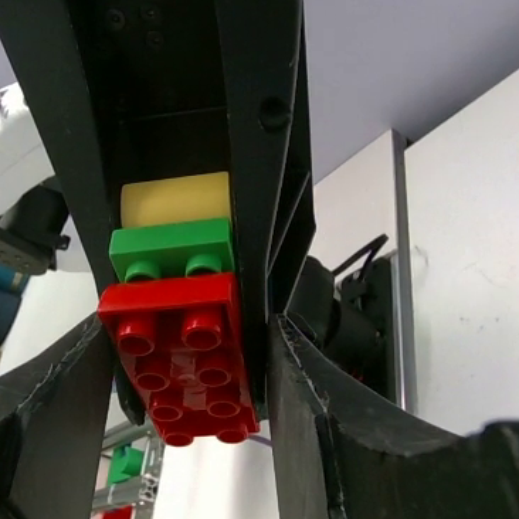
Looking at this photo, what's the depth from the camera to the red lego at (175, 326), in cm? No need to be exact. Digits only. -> 14
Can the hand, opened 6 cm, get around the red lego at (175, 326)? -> Yes.
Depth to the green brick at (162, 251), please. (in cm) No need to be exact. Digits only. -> 14
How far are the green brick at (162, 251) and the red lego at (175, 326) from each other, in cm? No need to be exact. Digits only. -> 2
